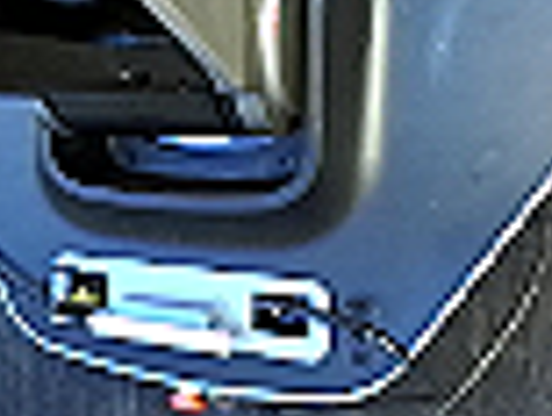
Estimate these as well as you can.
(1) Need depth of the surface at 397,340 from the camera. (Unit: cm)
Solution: It's about 42.2 cm away.
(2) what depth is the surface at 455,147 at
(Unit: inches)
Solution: 15.8 in from the camera.
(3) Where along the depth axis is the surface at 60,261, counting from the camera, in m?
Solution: Depth: 0.484 m.
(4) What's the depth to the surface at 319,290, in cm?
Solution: Roughly 43.1 cm.
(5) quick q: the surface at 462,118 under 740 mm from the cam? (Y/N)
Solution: Y
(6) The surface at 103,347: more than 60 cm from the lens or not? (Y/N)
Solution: N
